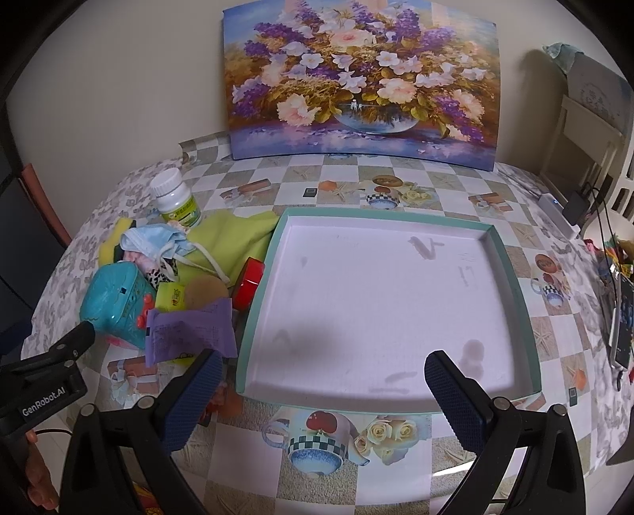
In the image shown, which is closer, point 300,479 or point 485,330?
point 300,479

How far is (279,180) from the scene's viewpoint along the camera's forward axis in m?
0.401

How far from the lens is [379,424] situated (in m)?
0.182

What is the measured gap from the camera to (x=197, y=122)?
49.4cm

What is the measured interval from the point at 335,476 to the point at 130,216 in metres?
0.583

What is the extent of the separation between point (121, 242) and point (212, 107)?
472 millimetres

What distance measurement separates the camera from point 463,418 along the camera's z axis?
65 mm

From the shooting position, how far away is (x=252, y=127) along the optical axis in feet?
1.398

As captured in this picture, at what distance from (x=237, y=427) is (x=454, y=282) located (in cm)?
27.8

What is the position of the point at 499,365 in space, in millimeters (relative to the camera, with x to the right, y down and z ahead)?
(187, 91, 194)

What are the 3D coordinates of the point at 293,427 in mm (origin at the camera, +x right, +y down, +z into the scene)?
(-25, 130, 185)

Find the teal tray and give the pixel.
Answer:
(507, 274)

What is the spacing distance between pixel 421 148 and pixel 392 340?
404 mm

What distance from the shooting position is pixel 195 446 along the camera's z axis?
0.170 meters

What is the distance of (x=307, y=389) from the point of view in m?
0.204

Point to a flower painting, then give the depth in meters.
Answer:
[357, 75], 0.341 meters

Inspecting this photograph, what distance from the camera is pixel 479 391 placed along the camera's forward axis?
6.6cm

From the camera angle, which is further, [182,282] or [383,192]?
[383,192]

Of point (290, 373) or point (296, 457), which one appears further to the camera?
point (290, 373)
